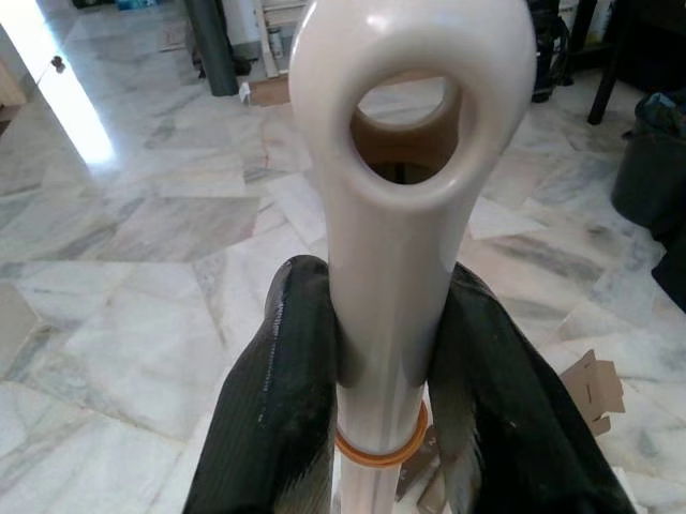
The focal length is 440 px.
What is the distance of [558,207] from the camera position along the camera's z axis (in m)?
1.229

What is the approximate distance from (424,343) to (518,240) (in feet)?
3.794

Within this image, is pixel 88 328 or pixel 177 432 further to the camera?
pixel 88 328

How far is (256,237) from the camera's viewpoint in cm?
122.7

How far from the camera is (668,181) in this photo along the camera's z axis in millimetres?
1041

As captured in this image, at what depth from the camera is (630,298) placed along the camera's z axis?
0.995 metres

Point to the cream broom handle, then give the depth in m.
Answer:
[401,214], 0.059 m

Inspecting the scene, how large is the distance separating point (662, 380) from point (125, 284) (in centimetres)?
124.0

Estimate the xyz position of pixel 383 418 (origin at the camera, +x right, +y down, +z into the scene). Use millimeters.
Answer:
(8, 35, 96)

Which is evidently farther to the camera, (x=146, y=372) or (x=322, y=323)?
(x=146, y=372)

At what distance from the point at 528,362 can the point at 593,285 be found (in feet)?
3.636

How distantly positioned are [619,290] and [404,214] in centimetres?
114.1

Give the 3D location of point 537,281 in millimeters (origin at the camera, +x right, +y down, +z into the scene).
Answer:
(455, 59, 1047)

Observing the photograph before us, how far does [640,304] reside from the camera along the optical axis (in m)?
0.982

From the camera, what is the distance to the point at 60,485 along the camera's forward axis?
2.623ft

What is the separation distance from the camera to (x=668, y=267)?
3.268 feet

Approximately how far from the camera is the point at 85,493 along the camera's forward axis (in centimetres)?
78.8

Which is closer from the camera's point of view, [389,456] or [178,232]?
[389,456]
